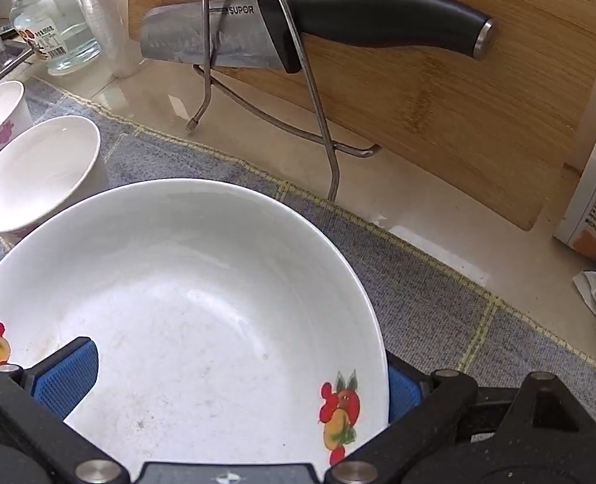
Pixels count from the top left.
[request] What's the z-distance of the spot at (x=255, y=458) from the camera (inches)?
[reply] around 4.9 inches
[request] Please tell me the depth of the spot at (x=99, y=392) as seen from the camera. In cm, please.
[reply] around 14.4 centimetres
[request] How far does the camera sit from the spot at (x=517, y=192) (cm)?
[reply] around 18.0 centimetres
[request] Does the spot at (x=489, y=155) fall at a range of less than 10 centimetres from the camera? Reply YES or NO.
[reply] NO
